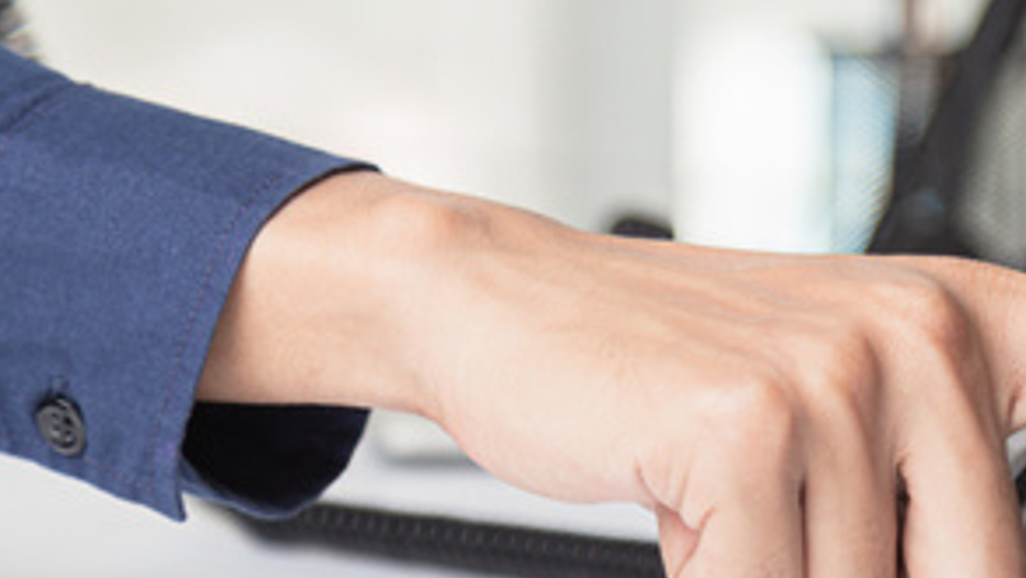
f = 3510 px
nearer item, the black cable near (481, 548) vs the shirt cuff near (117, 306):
the shirt cuff
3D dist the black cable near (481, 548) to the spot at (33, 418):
111 millimetres
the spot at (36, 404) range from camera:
614 millimetres
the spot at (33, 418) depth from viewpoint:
615 millimetres
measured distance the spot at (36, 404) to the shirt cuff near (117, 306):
29 millimetres
